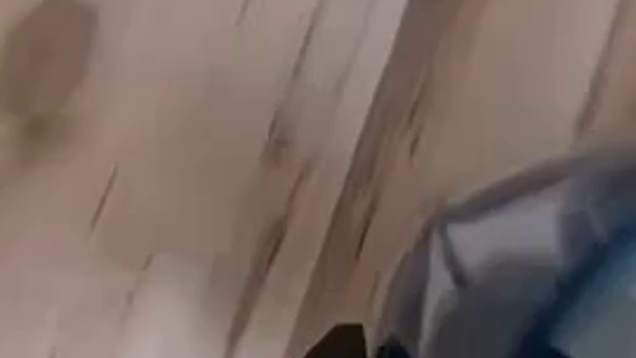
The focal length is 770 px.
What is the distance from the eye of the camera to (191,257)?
0.530 ft

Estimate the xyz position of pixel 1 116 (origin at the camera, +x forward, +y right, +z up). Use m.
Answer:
(0.157, -0.064, 0.012)

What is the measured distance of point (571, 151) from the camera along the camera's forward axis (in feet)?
0.55

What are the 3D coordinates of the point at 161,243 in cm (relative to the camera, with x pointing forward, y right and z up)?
(16.1, -3.3, -1.4)

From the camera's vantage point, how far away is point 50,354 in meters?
0.16

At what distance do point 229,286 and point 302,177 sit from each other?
2.8 cm

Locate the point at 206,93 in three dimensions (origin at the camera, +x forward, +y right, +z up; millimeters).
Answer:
(160, -23, 18)

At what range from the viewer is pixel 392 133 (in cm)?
16.3

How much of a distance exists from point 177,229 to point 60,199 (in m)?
0.03

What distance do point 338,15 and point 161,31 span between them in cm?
3.6

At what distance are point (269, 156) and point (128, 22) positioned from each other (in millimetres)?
39

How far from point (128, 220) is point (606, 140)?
0.10 meters

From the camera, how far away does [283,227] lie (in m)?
0.16

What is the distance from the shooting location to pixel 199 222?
0.529ft

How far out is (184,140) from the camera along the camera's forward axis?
0.16 m

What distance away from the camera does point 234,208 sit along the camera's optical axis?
16.2 centimetres

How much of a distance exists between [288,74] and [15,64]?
0.06 m

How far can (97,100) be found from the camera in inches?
6.25
